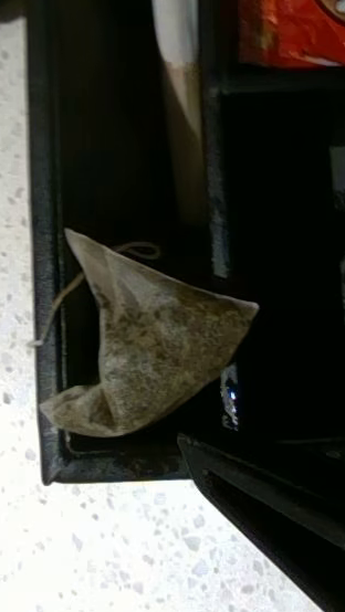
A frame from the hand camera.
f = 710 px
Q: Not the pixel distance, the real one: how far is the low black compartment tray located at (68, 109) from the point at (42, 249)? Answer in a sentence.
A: My estimate is 3.0 centimeters.
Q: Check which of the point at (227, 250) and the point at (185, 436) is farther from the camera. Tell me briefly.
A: The point at (227, 250), I'd say.
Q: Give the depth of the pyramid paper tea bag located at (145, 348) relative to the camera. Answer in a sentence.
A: The pyramid paper tea bag located at (145, 348) sits about 13.6 centimeters away.
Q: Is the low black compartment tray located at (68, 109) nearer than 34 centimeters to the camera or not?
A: Yep.
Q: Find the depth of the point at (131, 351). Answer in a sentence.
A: I'd estimate 13.6 centimeters.
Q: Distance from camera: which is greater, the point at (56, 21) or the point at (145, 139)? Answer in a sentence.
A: The point at (145, 139) is the more distant one.
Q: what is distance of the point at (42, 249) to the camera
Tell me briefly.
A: Roughly 14.8 centimeters from the viewpoint.
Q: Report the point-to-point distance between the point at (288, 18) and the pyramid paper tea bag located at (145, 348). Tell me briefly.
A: Around 8.8 centimeters.
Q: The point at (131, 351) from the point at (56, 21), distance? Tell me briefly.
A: approx 7.2 centimeters
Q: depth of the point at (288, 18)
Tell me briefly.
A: Looks like 16.4 centimeters.
